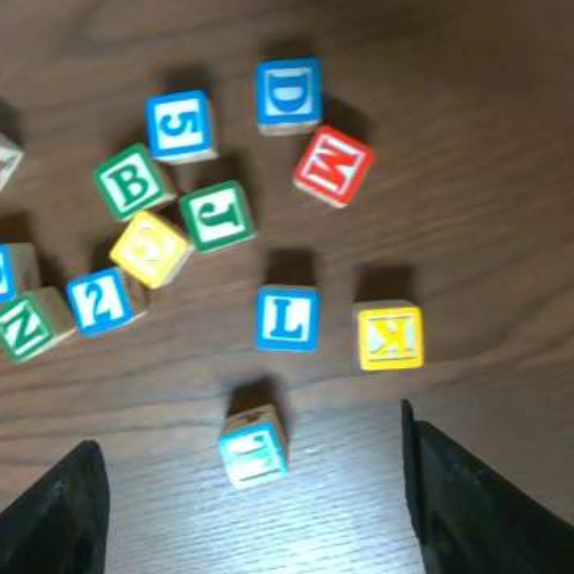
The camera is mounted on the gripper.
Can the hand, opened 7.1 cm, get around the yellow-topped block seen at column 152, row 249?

yes

